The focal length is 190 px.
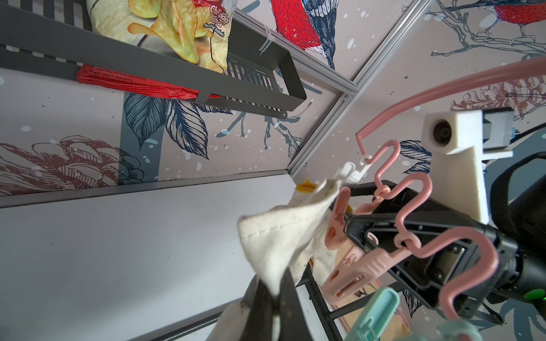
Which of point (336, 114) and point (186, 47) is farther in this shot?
point (336, 114)

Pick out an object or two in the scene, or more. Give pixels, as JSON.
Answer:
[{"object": "white peg", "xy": [351, 174]}]

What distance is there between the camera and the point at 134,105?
39.4 cm

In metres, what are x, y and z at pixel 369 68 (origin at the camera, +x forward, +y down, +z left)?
(0.659, -0.318, -0.337)

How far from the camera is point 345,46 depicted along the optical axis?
57.1 cm

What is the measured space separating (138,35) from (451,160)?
1.010 ft

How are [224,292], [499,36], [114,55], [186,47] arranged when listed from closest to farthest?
1. [114,55]
2. [186,47]
3. [224,292]
4. [499,36]

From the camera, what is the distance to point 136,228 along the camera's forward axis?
1.377 feet

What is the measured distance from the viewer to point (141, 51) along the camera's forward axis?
182 mm

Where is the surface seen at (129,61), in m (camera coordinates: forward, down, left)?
(0.186, -0.095, 0.138)

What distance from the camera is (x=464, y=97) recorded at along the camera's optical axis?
515mm

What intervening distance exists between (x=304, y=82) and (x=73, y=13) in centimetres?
52.6

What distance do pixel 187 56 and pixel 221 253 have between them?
16.39 inches

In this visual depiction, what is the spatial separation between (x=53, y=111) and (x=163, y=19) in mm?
302

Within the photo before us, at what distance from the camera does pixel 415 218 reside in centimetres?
13.6

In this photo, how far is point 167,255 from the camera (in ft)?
1.36

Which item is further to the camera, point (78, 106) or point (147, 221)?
point (147, 221)

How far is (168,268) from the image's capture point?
401 mm
